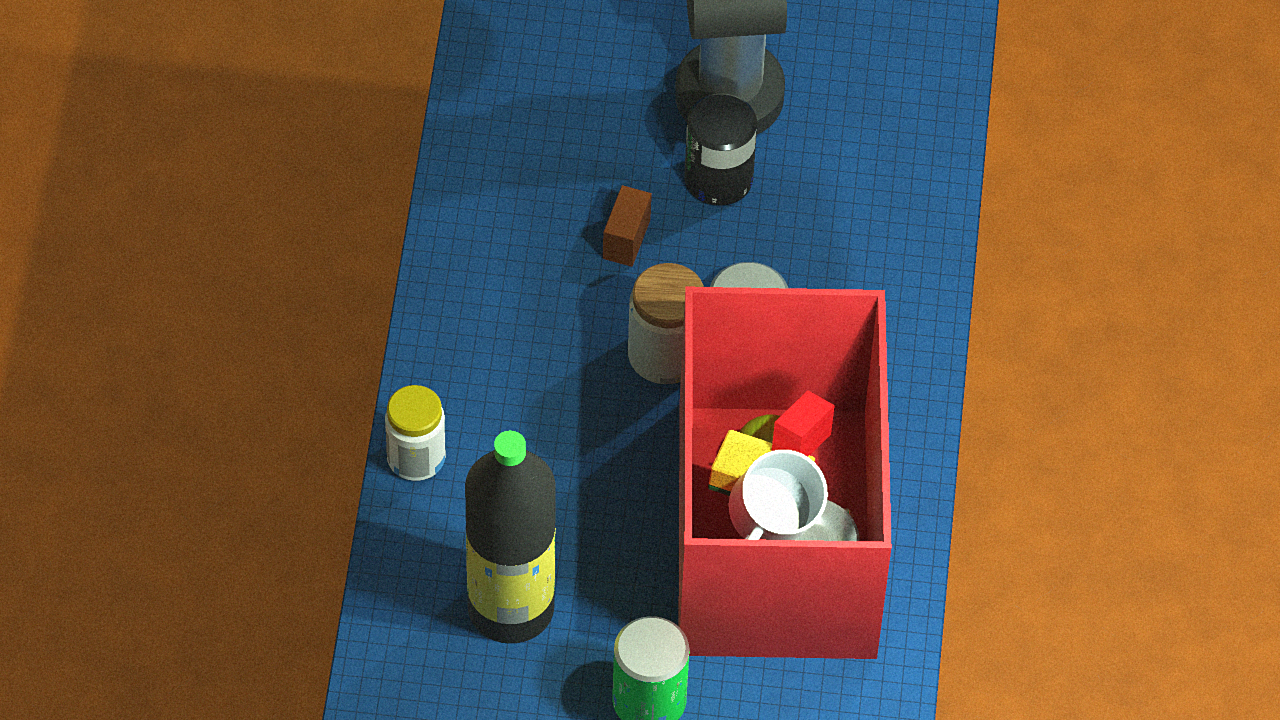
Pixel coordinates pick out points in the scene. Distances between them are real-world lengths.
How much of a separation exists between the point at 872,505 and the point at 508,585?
385mm

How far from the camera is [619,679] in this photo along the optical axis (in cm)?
458.0

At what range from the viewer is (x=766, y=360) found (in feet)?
15.636

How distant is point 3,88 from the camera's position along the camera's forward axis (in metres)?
6.008

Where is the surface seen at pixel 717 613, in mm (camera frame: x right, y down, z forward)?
(77, 251, 4615)

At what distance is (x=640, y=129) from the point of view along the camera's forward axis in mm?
5039

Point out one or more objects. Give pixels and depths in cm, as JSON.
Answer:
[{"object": "bottle", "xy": [510, 542], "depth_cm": 452.3}, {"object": "can", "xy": [650, 670], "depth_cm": 455.2}]

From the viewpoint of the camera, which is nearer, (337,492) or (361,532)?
(361,532)

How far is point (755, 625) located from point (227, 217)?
58.69 inches

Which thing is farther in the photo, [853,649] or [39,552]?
[39,552]

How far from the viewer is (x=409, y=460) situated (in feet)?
15.596

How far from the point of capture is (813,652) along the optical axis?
4.680 m

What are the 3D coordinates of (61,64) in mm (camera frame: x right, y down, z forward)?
(-749, -383, 6031)

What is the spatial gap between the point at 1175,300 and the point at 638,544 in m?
1.326

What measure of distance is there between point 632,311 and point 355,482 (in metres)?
0.989

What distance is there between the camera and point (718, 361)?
4768 mm

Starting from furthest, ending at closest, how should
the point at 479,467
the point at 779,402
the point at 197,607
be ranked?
the point at 197,607, the point at 779,402, the point at 479,467

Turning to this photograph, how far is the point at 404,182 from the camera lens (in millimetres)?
5941
